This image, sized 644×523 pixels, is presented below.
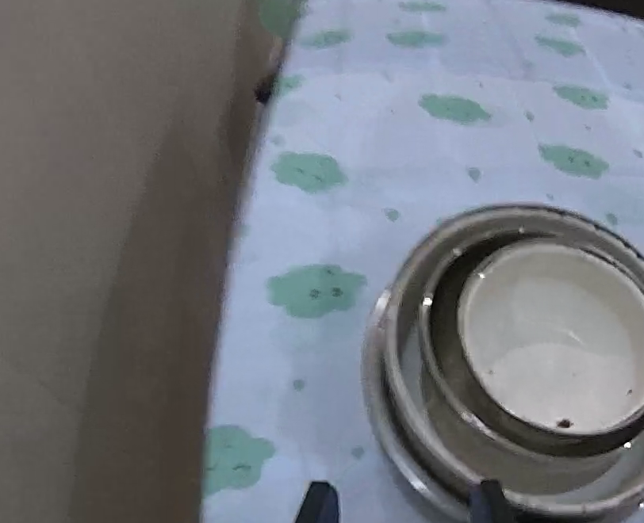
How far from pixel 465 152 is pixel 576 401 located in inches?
10.23

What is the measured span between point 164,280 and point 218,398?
1.773 feet

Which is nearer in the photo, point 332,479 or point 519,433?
point 519,433

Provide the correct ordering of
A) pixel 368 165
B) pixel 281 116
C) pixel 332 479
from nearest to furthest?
pixel 332 479, pixel 368 165, pixel 281 116

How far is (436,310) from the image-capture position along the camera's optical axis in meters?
0.22

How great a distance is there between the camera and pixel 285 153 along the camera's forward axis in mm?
432

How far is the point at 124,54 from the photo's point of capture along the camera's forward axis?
2.150 ft

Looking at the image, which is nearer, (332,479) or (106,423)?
(332,479)

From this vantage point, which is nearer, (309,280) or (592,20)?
(309,280)

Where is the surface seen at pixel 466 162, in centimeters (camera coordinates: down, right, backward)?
(-9.0, 12.1, -40.5)

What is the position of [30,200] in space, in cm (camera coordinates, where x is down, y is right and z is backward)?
(-8.3, -31.3, -45.4)

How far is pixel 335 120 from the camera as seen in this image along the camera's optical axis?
0.46 meters

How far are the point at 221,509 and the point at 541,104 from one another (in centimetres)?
46.9

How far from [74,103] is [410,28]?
0.42m

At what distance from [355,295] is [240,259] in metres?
0.10

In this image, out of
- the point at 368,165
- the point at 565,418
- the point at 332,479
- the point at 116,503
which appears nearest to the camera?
the point at 565,418

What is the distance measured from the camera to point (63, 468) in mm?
446

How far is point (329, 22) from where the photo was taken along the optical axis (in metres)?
0.60

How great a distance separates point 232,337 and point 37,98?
0.38 metres

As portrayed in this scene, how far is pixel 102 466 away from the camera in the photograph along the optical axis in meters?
0.52

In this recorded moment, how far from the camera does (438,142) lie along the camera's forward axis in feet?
1.39

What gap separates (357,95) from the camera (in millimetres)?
479

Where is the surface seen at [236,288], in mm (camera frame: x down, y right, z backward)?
(18, -62, -349)
